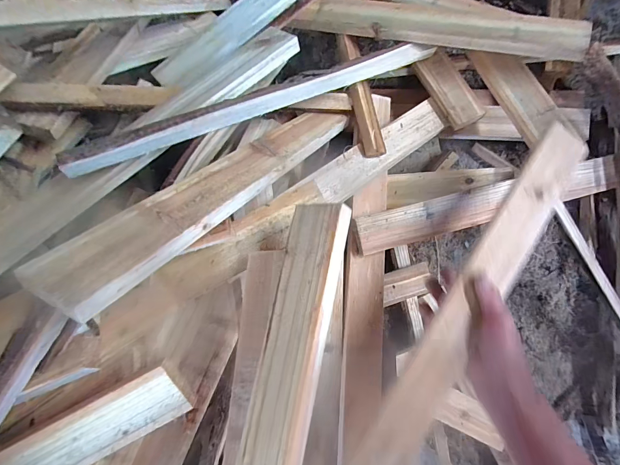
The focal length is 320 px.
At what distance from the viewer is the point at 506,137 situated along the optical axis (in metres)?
0.502

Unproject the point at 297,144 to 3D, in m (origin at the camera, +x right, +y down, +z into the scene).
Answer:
(-0.013, -0.103, 0.385)

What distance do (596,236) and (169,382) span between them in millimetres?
656

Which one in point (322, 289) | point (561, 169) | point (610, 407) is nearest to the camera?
point (322, 289)

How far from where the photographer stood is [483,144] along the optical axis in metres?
0.555

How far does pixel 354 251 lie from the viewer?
439mm

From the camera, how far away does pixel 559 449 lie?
243mm

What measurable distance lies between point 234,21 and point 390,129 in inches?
11.02

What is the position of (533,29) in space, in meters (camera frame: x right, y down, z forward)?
(0.298, -0.269, 0.415)

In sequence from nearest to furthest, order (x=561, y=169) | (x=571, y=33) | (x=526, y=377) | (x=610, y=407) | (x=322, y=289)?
(x=322, y=289)
(x=526, y=377)
(x=561, y=169)
(x=571, y=33)
(x=610, y=407)

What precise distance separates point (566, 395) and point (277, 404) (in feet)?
1.861

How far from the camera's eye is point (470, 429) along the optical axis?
45.7cm

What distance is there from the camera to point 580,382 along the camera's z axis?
0.515 metres

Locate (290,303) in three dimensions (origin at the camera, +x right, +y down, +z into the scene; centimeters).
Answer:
(-1.5, 5.9, 26.5)

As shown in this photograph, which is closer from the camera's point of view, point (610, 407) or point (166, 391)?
point (166, 391)

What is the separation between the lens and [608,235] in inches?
19.72

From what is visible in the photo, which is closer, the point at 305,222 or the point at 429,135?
the point at 305,222

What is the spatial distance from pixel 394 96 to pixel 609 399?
62.7 centimetres

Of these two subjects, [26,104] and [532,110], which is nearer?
[26,104]

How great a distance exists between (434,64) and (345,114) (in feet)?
0.529

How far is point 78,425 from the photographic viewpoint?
11.39 inches

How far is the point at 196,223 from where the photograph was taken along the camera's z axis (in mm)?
260

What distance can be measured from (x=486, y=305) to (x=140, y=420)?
345 mm
